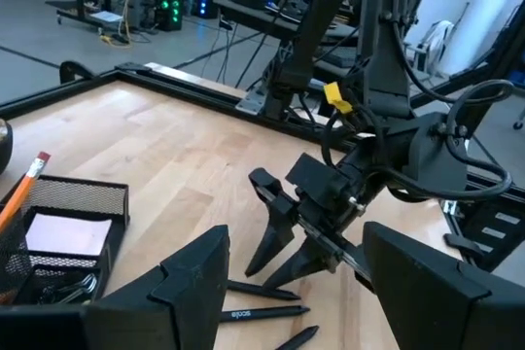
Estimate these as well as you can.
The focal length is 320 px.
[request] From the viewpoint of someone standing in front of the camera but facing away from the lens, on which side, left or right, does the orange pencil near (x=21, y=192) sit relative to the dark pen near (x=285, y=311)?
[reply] left
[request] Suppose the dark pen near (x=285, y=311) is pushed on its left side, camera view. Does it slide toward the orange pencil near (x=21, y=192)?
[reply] no
